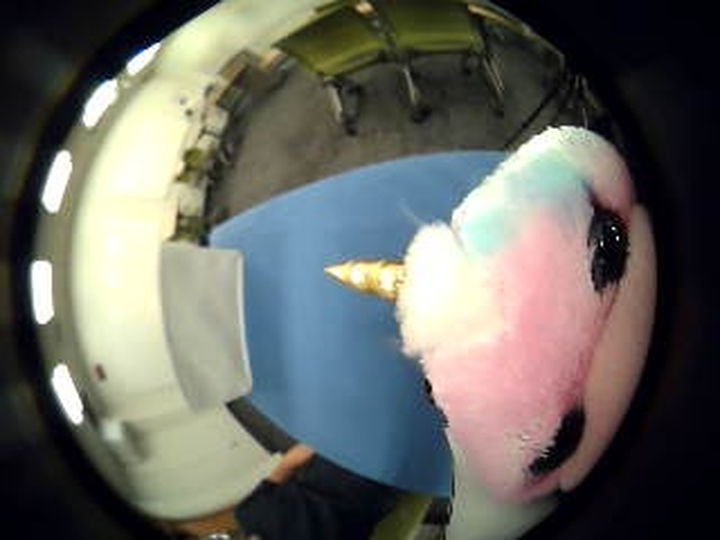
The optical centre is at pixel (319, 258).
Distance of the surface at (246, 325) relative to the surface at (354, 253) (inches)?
10.7 in or so.

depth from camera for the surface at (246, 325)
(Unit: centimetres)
32.6 cm from the camera.

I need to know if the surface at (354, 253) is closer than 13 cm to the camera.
no

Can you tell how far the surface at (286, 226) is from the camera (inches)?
It's 10.4 in away.

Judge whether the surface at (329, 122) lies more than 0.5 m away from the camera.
yes

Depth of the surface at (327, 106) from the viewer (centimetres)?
That's 110.2 cm.

